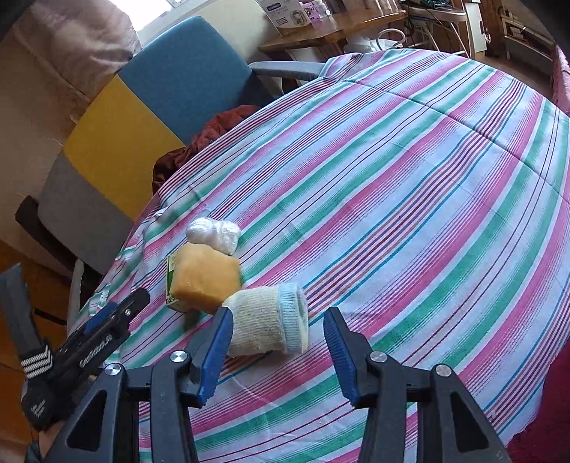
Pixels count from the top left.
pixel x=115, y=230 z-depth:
79.9 cm
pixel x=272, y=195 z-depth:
27.9 cm
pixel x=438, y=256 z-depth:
15.5 cm
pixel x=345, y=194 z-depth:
22.9 cm
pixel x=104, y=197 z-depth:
71.3 cm
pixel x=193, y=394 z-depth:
5.6 cm
